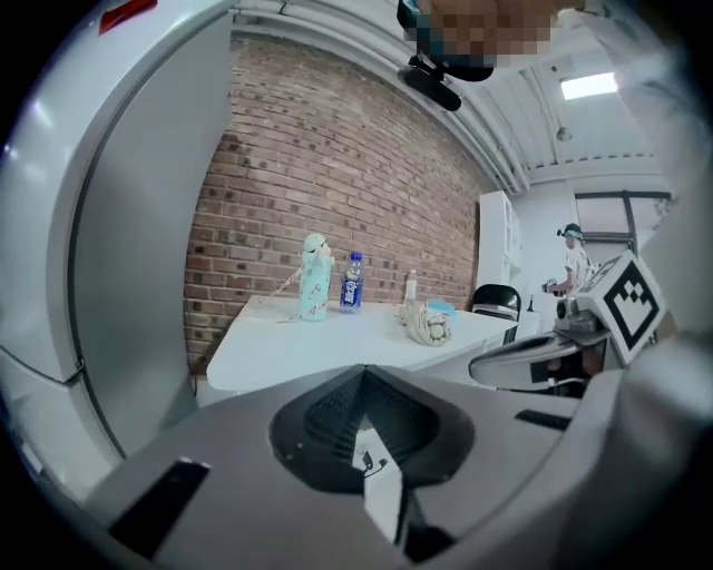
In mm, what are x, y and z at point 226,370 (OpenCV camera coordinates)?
(-156, 100, 154)

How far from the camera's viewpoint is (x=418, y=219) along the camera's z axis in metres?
1.077

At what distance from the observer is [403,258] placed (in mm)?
1037

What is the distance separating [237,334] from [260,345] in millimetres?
60

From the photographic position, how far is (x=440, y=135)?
117.9 centimetres

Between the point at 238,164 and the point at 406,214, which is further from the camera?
the point at 406,214

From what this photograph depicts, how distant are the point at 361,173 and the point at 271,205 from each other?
0.515 meters

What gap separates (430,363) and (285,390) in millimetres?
295

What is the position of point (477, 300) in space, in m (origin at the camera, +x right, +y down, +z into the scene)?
(1.094, 0.147, 1.392)

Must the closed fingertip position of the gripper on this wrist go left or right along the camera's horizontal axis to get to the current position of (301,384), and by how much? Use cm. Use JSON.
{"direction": "left", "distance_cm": 3.8}

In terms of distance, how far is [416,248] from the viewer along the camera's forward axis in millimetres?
1084

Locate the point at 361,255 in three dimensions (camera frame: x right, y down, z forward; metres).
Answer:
(0.004, -0.099, 0.570)

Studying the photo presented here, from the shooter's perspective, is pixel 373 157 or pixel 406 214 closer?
pixel 373 157

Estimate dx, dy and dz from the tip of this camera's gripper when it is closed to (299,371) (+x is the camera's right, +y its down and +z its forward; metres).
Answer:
(-0.085, 0.056, 0.081)

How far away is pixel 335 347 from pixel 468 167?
85.88 inches

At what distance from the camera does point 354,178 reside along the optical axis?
81.8cm

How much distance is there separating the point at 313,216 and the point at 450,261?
3.715 ft

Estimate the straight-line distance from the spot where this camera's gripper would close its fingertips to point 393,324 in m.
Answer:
0.404

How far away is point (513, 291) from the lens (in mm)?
1132

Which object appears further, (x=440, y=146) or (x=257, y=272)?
(x=440, y=146)

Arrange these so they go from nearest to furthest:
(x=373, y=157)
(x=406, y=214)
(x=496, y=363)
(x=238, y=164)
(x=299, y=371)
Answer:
1. (x=496, y=363)
2. (x=299, y=371)
3. (x=238, y=164)
4. (x=373, y=157)
5. (x=406, y=214)

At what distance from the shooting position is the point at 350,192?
0.816 meters

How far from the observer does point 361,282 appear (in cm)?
56.9

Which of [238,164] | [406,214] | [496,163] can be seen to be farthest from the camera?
[496,163]

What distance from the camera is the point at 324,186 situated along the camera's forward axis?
2.447 feet

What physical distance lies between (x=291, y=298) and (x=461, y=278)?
144.2 centimetres

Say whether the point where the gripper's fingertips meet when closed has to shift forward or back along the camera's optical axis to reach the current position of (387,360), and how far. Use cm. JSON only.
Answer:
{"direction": "forward", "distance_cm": 14.5}
